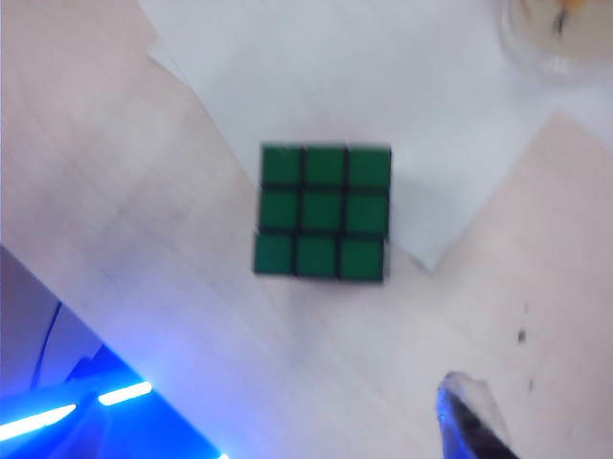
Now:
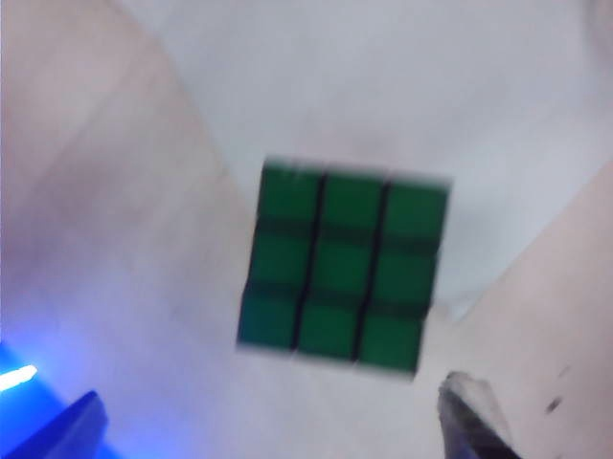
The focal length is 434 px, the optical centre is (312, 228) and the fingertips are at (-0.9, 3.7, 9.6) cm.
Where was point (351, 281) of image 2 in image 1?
[329, 220]
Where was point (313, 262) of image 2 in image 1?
[301, 209]
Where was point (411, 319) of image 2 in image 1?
[375, 242]
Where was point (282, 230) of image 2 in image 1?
[278, 189]
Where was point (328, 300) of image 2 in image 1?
[314, 235]
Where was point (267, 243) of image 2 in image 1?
[269, 198]
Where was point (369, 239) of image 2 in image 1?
[339, 189]
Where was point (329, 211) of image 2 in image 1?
[310, 173]
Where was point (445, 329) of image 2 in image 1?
[420, 277]
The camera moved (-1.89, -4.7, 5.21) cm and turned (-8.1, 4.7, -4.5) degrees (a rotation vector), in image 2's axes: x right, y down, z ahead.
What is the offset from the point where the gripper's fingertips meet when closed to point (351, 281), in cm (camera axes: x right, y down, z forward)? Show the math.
Same point in image 1: (329, 220)
Lens distortion: small
With the camera's turn undone = (329, 220) rotated by (8.1, -4.7, 4.5) degrees = (296, 158)
Disparity in y = 158 - 281 = -123 px
Pixels from centre = 158 - 228 = -70 px
Depth = (focal length * move down - pixels from centre * move ahead) / disparity = (434 * (-4.7) - (-70) * 5.21) / (-123) = (-2039.8 - (-364.7)) / (-123) = -1675.1 / (-123) = 13.6 cm
Right of the camera = (x - centre x) * depth / focal length = (351 - 312) * 13.6 / 434 = 1.2 cm
Down from the camera = (y - centre y) * depth / focal length = (281 - 228) * 13.6 / 434 = 1.7 cm
From the fingertips = (right, down, depth) - fingertips = (1.2, 1.7, 13.6) - (-0.9, 3.7, 9.6) = (2.1, -2.0, 4.0) cm
Is that point where the fingertips would close? no
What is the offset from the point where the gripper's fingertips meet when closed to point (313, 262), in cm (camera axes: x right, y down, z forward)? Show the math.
Same point in image 1: (301, 209)
Lens distortion: small
With the camera's turn undone = (301, 209) rotated by (8.1, -4.7, 4.5) degrees = (269, 144)
Disparity in y = 144 - 262 = -118 px
Pixels from centre = 144 - 228 = -84 px
Depth = (focal length * move down - pixels from centre * move ahead) / disparity = (434 * (-4.7) - (-84) * 5.21) / (-118) = (-2039.8 - (-437.64)) / (-118) = -1602.16 / (-118) = 13.6 cm
Right of the camera = (x - centre x) * depth / focal length = (313 - 312) * 13.6 / 434 = 0.0 cm
Down from the camera = (y - centre y) * depth / focal length = (262 - 228) * 13.6 / 434 = 1.1 cm
From the fingertips = (right, down, depth) - fingertips = (0.0, 1.1, 13.6) - (-0.9, 3.7, 9.6) = (0.9, -2.6, 4.0) cm
Is that point where the fingertips would close? no
